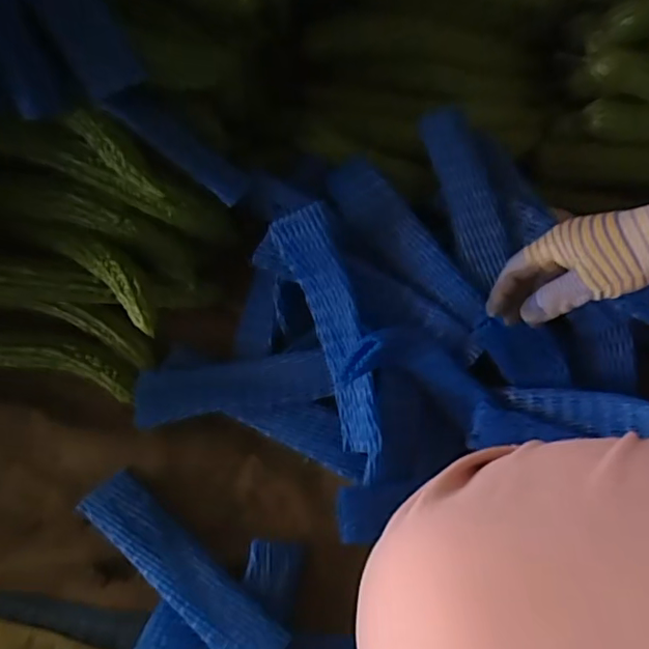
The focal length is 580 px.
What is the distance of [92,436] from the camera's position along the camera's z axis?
601mm

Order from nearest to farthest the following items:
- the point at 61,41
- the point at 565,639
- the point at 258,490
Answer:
the point at 565,639 → the point at 61,41 → the point at 258,490

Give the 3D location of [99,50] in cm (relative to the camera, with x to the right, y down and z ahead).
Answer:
(-18.5, -22.5, 47.9)

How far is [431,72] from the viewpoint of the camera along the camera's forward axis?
2.139 feet

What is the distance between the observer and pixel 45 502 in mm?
588

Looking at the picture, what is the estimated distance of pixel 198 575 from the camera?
54.0 centimetres

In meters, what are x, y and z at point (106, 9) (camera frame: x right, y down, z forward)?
(-0.176, -0.254, 0.470)

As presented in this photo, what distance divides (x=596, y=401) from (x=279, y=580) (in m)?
0.344

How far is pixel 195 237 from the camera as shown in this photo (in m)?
0.586

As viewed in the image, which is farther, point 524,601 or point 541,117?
point 541,117

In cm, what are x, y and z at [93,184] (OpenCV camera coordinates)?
(-21.8, -13.3, 55.1)

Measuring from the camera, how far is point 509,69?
0.650m

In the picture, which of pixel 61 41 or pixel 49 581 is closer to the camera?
pixel 61 41

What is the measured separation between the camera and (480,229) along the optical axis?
1.782 feet

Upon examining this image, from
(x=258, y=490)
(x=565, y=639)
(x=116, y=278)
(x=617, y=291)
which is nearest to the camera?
(x=565, y=639)

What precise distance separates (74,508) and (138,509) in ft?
0.240

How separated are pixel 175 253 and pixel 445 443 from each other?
13.28 inches

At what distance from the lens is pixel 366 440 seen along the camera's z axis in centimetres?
54.4

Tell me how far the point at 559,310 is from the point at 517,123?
1.029 ft

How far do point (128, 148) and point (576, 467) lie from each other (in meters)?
0.443

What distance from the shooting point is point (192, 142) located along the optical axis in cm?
55.8

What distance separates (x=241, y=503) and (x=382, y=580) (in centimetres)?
35.4
